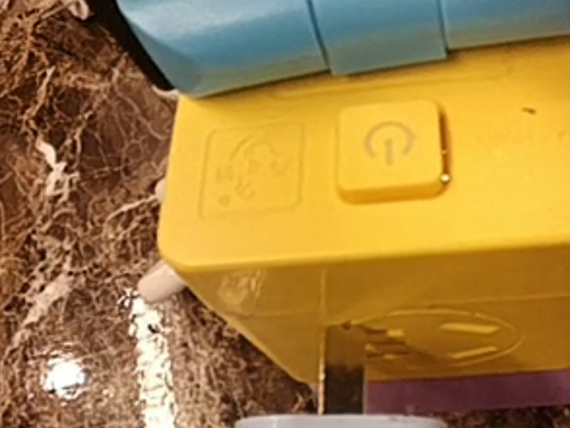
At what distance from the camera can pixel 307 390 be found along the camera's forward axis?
15.7 centimetres

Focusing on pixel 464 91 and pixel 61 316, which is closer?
pixel 464 91

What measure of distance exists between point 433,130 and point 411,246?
1.4 cm

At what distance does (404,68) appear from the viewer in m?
0.080

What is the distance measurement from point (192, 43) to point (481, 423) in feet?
0.362

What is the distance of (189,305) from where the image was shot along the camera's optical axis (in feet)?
0.579

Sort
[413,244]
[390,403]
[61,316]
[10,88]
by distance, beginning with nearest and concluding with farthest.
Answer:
1. [413,244]
2. [390,403]
3. [61,316]
4. [10,88]

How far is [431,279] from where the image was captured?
76mm

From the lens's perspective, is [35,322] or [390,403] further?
[35,322]

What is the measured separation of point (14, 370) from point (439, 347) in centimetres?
13.3

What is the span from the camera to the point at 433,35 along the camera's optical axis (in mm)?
73

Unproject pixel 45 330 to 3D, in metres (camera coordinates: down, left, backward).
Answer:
(0.032, 0.070, -0.184)

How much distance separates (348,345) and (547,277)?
0.032 metres

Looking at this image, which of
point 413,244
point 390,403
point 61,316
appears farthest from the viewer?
point 61,316

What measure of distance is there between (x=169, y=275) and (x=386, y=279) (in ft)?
0.363

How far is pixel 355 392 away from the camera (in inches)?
3.62

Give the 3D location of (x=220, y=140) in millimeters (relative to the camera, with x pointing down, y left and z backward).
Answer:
(-9, 8, -84)

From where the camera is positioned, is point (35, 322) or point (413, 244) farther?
point (35, 322)

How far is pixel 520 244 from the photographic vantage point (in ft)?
0.225

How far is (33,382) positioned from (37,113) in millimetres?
101

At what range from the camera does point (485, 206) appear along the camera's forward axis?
71 millimetres

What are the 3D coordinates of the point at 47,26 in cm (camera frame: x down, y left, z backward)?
(-7.8, 9.9, -25.7)

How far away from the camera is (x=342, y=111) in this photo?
7.8cm
